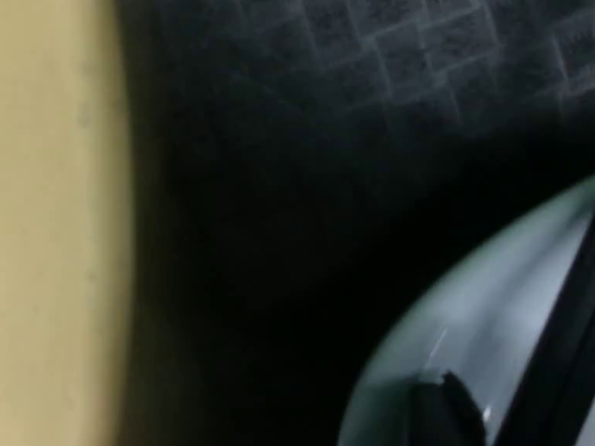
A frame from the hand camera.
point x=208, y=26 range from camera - 12.6 cm
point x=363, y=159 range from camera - 13.2 cm
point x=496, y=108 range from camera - 13.1 cm
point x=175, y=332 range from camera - 13.6 cm
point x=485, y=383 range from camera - 12.5 cm
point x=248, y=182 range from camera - 13.2 cm
